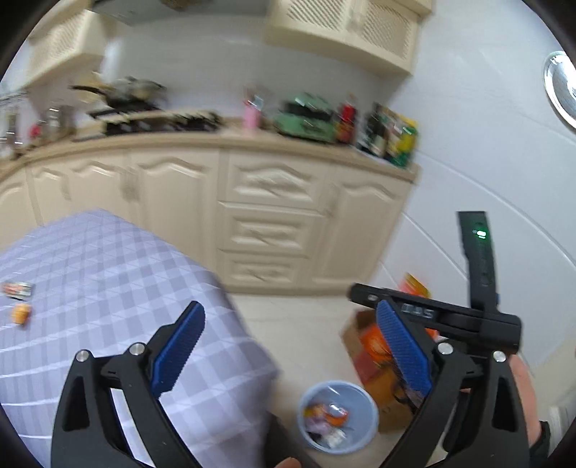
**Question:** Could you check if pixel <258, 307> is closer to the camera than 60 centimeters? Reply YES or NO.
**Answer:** NO

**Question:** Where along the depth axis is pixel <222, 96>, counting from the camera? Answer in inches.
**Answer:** 41.2 inches

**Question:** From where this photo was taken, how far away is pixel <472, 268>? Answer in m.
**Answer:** 0.124 meters

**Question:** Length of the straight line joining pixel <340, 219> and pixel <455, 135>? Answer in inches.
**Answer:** 25.0 inches

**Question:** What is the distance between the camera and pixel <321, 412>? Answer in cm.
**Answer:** 65.2 centimeters

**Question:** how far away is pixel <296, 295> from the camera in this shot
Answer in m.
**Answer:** 1.204 meters

